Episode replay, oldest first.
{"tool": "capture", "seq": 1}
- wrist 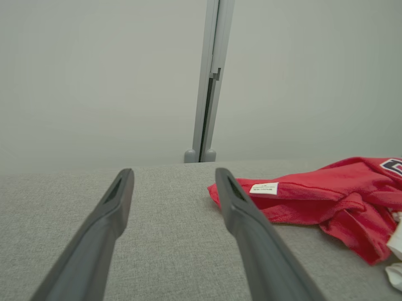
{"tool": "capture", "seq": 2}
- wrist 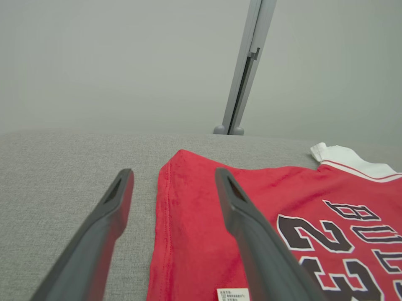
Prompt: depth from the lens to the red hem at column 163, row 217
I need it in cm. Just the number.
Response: 21.8

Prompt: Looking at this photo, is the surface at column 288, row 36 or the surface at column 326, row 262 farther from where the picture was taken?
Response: surface at column 288, row 36

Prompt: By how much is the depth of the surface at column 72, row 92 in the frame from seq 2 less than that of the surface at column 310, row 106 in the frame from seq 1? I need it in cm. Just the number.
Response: 12.4

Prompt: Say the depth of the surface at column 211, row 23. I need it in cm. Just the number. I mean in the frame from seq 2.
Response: 59.9

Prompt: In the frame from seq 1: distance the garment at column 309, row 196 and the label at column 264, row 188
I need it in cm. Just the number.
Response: 4.5

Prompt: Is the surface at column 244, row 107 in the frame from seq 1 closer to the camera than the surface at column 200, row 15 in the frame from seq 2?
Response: No

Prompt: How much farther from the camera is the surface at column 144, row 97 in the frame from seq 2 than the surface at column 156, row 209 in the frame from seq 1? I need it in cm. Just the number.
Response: 44.3

